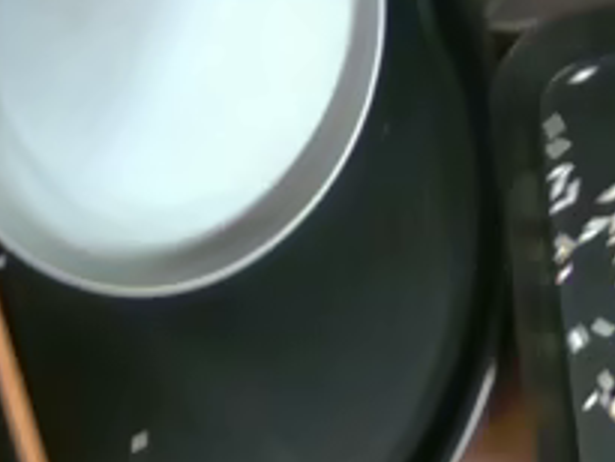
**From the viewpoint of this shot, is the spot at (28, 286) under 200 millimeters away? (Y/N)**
N

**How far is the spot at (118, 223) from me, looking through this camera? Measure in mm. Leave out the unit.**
377

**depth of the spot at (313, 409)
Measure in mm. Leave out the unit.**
354

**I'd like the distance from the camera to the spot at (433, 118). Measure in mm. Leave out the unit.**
335

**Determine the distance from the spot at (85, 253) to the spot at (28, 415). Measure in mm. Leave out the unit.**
73

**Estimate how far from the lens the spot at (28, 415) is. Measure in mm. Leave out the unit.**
395

